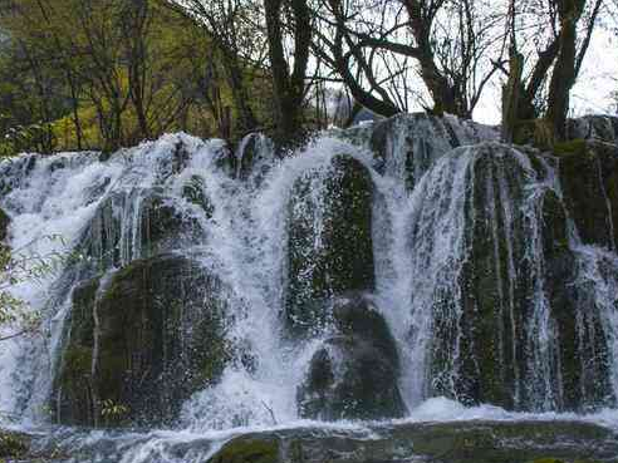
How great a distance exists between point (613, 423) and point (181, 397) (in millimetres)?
5323

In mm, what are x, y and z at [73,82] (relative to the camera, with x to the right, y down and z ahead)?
(-6781, -4308, 23345)

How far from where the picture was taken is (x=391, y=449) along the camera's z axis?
8.34 metres

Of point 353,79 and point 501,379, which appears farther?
point 353,79

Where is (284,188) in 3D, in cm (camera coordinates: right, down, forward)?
(-41, -72, 1382)

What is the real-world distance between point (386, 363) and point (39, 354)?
5265 millimetres

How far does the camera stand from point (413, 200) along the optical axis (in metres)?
13.0

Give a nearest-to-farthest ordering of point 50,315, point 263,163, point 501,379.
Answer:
point 501,379 < point 50,315 < point 263,163

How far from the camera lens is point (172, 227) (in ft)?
44.3

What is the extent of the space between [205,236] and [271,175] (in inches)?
76.2

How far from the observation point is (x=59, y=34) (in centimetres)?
2200

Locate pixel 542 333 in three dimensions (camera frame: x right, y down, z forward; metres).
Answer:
(3.02, 1.32, 10.90)

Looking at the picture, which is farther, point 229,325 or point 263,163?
point 263,163

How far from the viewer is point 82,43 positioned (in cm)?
2228

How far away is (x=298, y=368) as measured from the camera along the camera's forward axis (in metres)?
11.3

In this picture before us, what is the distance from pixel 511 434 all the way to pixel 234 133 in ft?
47.6

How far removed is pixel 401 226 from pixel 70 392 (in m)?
5.56

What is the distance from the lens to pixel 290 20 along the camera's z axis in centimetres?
1863

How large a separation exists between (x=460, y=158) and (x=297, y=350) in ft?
12.4

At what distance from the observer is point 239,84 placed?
64.9 ft

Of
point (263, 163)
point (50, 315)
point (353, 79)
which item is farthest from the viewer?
point (353, 79)

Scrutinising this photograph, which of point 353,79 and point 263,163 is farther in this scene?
point 353,79

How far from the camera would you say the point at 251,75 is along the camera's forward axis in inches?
823
